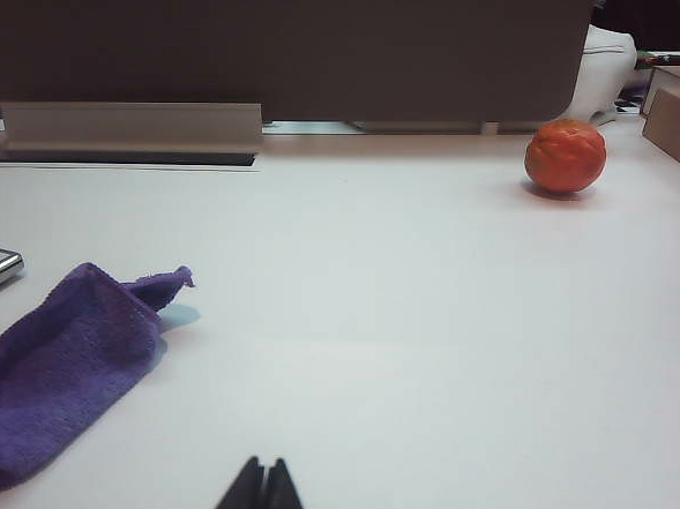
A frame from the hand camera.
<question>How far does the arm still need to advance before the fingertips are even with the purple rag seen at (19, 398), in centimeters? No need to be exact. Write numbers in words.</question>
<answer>Fifteen centimetres</answer>
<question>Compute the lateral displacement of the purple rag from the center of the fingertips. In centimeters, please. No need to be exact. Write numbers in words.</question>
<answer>Left by sixteen centimetres</answer>
